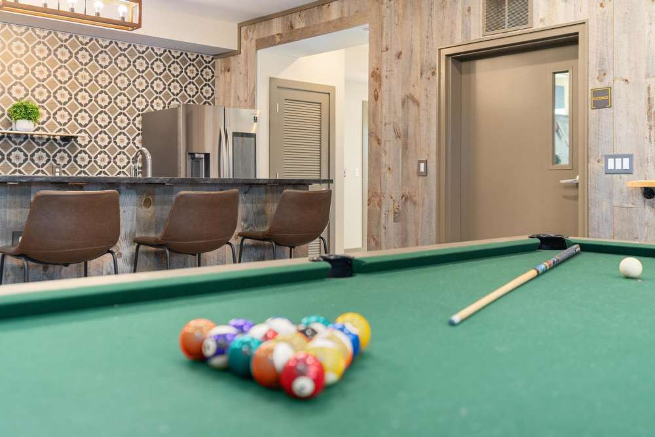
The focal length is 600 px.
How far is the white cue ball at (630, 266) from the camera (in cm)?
164.6
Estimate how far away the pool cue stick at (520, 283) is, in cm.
148.2
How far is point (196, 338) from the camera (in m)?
0.876
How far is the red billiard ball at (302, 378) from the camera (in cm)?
71.3
